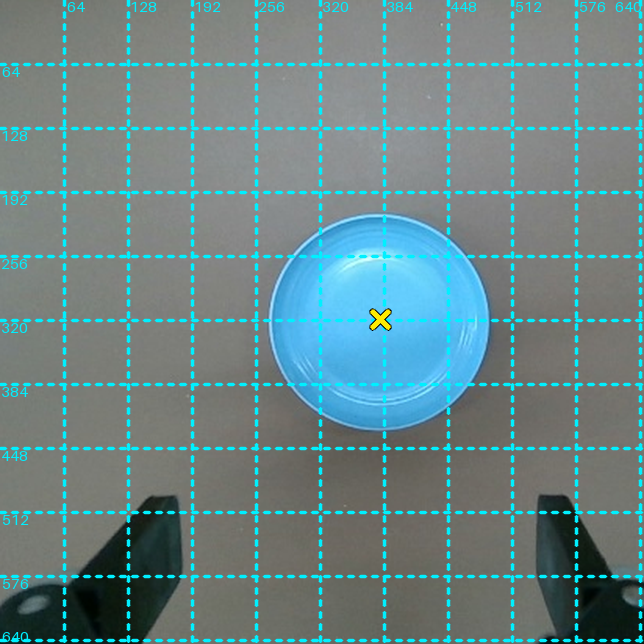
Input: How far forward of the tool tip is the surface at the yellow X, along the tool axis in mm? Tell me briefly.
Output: Around 398 millimetres forward.
